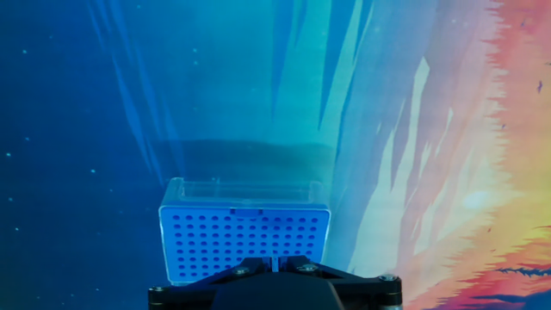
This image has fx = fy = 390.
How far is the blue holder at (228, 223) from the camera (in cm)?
28.9
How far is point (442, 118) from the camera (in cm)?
27.9
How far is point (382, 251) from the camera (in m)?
0.356
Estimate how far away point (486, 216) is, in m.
0.336
